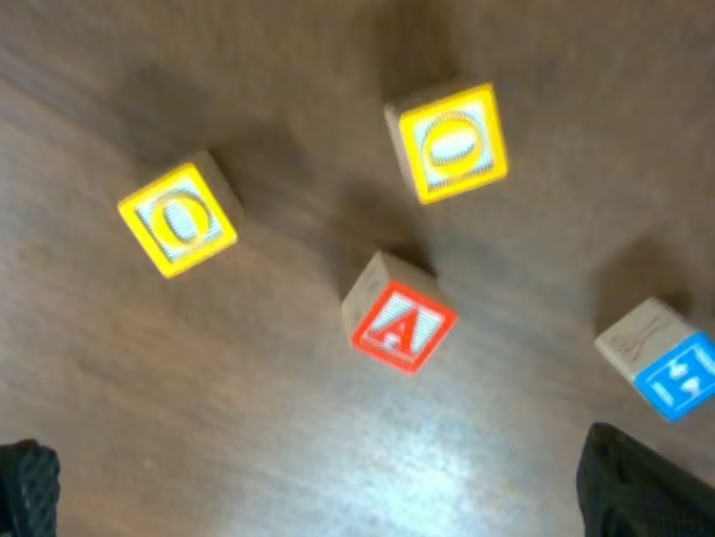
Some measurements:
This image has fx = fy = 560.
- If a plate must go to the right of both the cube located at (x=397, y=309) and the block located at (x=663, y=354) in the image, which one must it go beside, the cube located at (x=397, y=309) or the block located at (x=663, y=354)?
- the block
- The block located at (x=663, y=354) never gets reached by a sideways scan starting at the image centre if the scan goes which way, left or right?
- left
